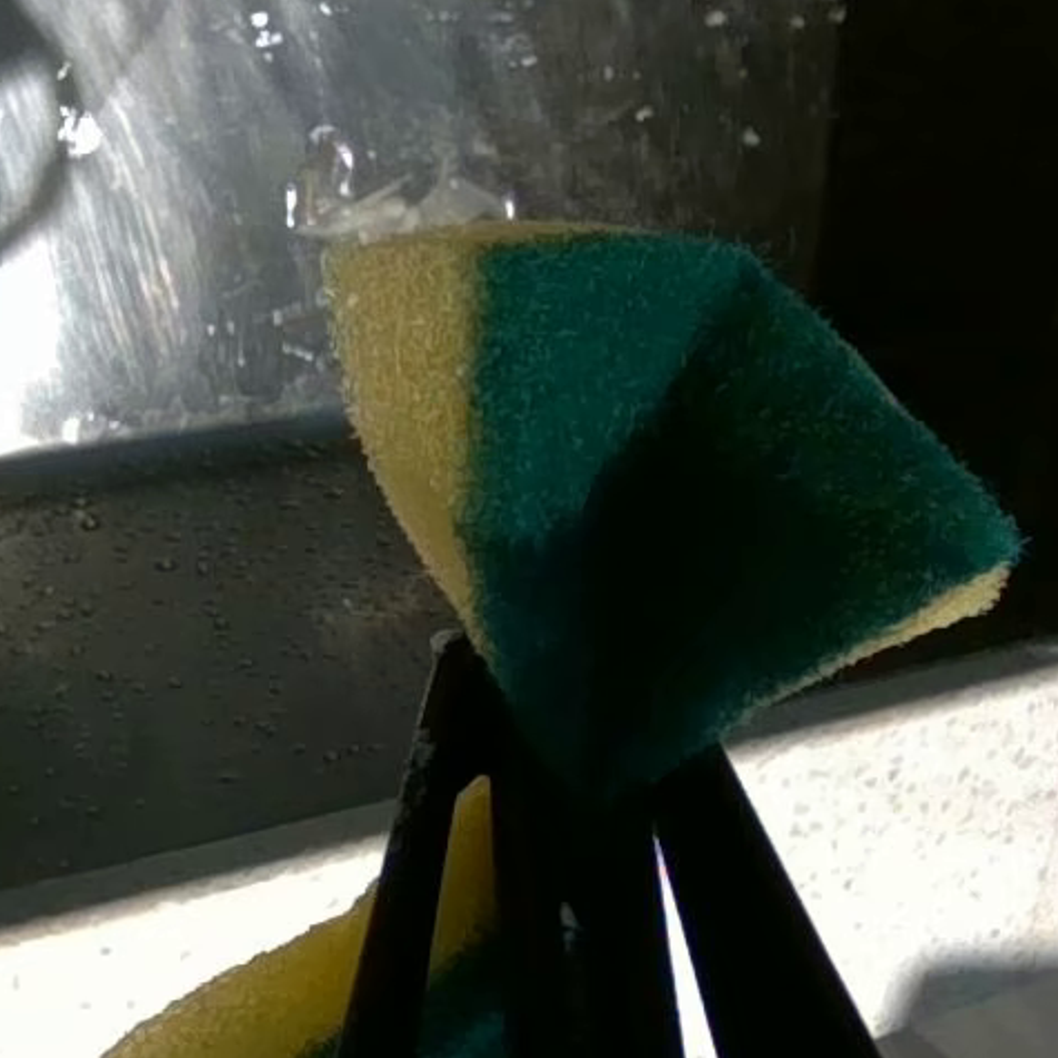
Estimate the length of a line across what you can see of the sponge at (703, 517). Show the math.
True span ≈ 3.9 cm
Opposite edges: (550, 225), (795, 693)
Span in the image = √((795 - 550)² + (693 - 225)²) = 528 px
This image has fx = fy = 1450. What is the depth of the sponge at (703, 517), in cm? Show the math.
Depth = focal length × true span / span in the image = 1450 × 3.9 / 528 = 10.7 cm
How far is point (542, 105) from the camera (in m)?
0.47
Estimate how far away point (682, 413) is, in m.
0.10
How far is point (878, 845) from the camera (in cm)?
34.5
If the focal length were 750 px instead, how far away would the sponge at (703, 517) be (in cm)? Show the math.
Depth = focal length × true span / span in the image = 750 × 3.9 / 528 = 5.5 cm
